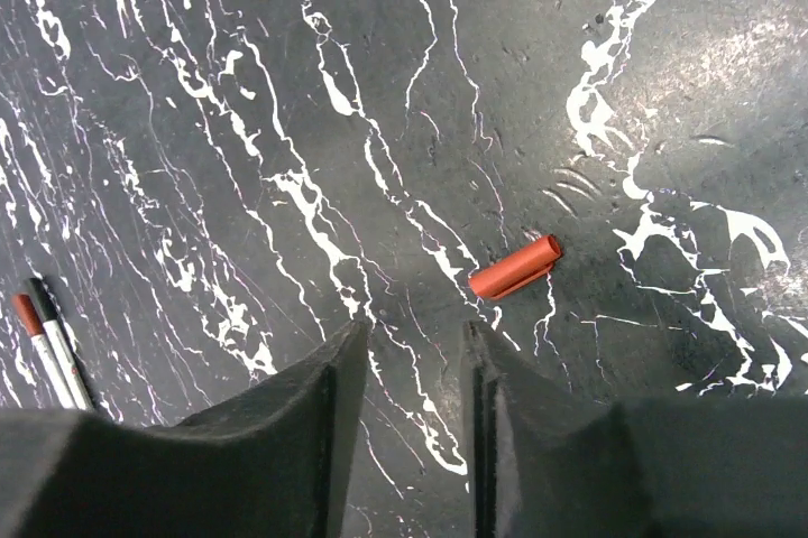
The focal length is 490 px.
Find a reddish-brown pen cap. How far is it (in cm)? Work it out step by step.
Position in the image: (20, 302)
Opposite edges: (18, 295), (36, 334)
Size in pixels = sqrt((36 - 18)**2 + (334 - 295)**2) = 43 px
Actual size ~ 4.0 cm
Distance = focal length * actual size / size in pixels = 490 * 4.0 / 43 = 45.6 cm
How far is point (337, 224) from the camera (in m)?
0.262
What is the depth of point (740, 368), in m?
0.184
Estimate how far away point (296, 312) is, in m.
0.291
